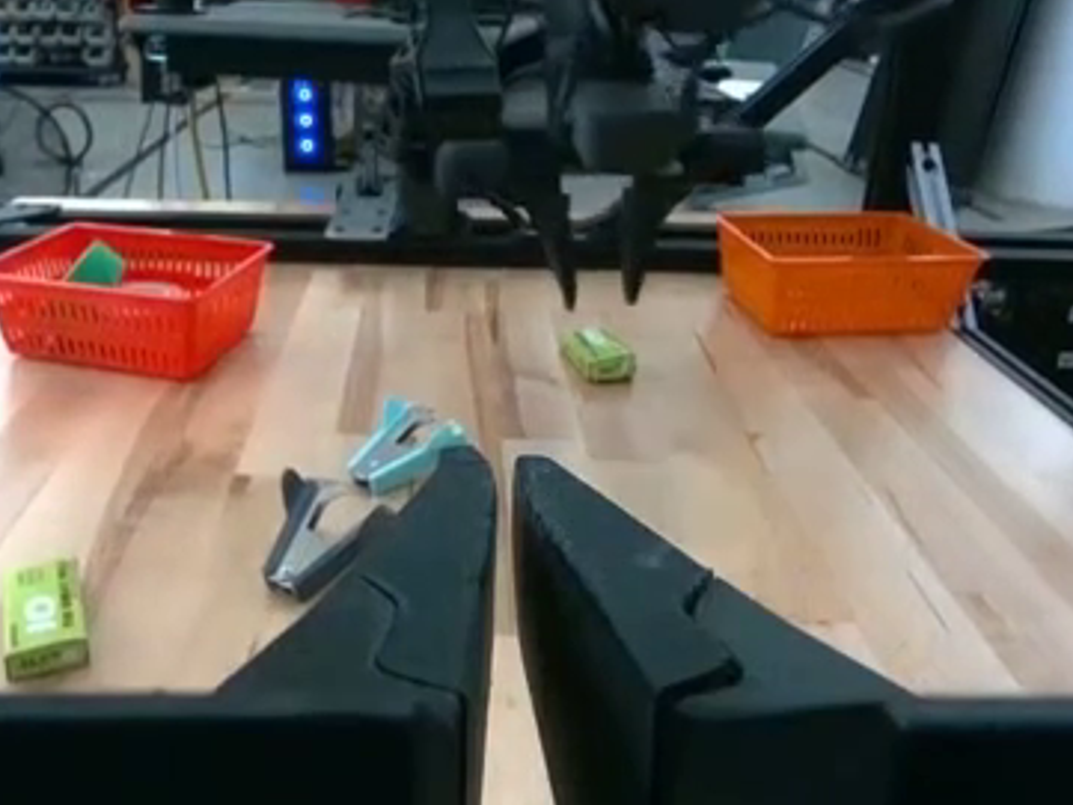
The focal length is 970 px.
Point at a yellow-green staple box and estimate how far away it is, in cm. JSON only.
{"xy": [46, 619], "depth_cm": 34.0}
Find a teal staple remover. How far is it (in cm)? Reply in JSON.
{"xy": [396, 455], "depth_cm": 46.9}
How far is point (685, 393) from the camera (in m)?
0.550
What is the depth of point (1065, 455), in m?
0.494
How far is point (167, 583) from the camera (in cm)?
38.2
